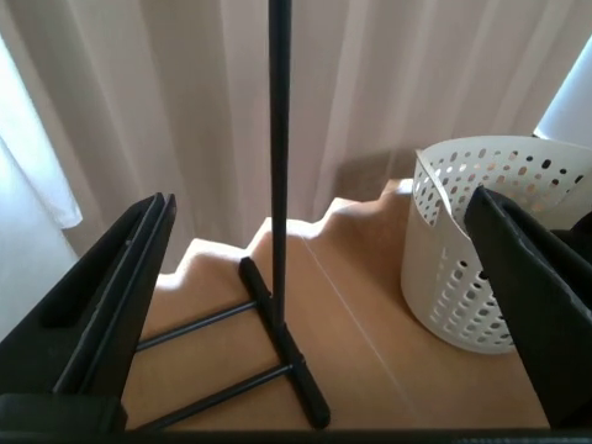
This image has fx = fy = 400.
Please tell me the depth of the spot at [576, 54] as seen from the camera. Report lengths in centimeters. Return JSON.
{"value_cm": 110.5}
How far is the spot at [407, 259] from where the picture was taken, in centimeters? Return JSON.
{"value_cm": 88.4}
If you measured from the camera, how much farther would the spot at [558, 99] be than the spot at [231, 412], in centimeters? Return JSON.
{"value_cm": 44.1}
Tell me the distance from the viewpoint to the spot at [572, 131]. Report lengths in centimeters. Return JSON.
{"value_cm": 120.5}
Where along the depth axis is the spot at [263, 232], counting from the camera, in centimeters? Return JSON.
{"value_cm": 108.9}
